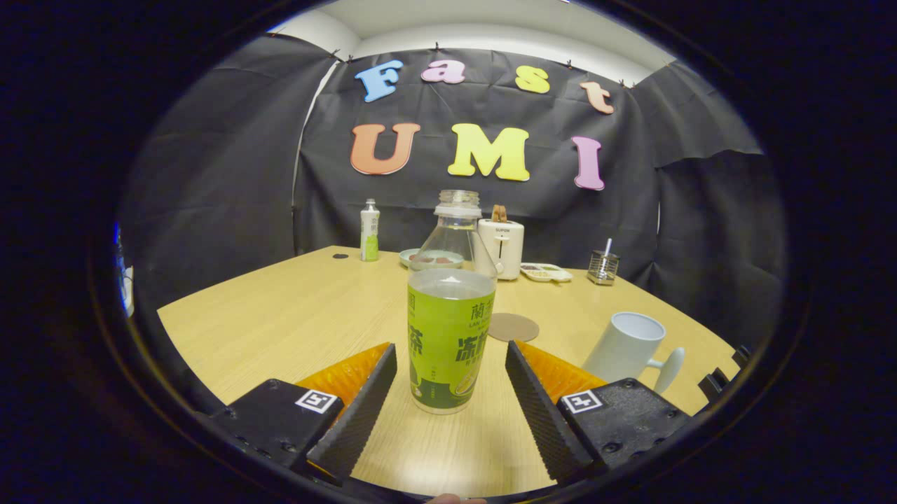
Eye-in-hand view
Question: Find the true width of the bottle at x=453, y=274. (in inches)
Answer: 2.2 in.

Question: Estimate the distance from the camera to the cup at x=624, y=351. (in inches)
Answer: 5.7 in.

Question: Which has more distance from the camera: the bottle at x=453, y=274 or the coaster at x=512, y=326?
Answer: The coaster.

